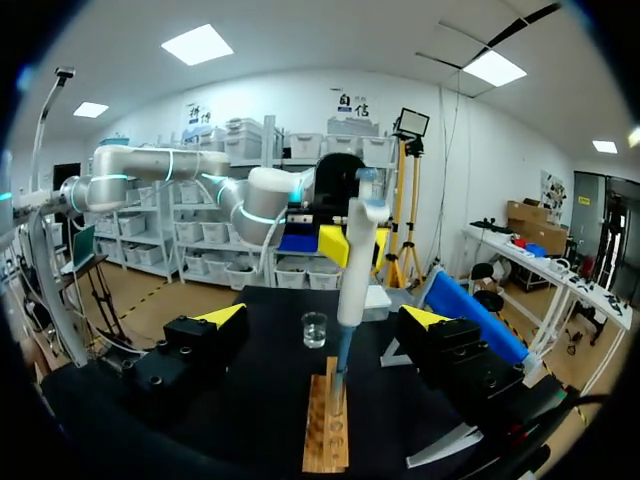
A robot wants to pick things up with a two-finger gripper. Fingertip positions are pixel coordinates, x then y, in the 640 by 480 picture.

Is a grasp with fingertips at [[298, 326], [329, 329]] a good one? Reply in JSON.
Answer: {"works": true}

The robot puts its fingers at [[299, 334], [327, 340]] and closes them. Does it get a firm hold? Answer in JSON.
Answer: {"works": false, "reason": "slips"}

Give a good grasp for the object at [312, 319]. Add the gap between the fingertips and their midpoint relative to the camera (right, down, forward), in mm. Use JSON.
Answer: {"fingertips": [[298, 327], [329, 328]], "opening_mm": 83, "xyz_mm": [-27, 249, 518]}

